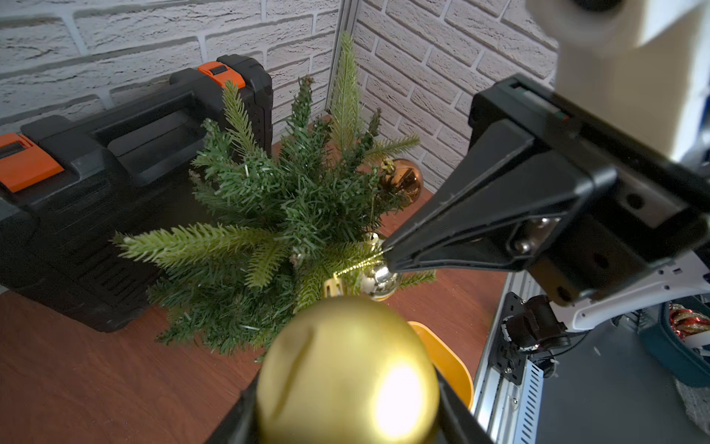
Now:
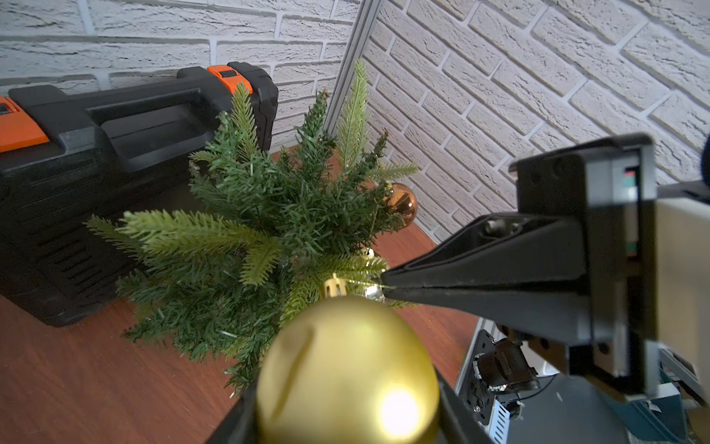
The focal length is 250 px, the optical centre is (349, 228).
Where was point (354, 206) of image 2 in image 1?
[350, 194]
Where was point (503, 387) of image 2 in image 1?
[534, 347]
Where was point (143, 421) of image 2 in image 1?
[195, 406]
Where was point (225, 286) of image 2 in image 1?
[242, 283]
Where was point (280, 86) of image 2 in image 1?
[275, 70]
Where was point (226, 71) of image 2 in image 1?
[216, 67]
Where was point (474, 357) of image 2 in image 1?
[502, 321]
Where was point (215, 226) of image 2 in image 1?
[217, 233]
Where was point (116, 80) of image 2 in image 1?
[117, 95]
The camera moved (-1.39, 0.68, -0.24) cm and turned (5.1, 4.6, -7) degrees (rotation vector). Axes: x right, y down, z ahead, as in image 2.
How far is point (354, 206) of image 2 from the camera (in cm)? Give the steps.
Same point in image 1: (350, 194)
Lens distortion: small
Without the rotation = (350, 194) rotated by (-5.1, -4.6, 7) degrees = (333, 216)
Disparity in x = 333 - 354 = -21 px
Pixels from centre = 333 - 349 = -16 px
Depth = (focal length · move right - pixels from centre · move ahead) / disparity = (250 · (-1.39) - (-16) · (-0.24)) / (-21) = (-347.5 - 3.84) / (-21) = -351.34 / (-21) = 16.7 cm
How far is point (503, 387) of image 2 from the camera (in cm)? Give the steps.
Same point in image 1: (534, 347)
Lens distortion: small, but non-square pixels can throw off triangulation
Estimated depth ≈ 53.8 cm
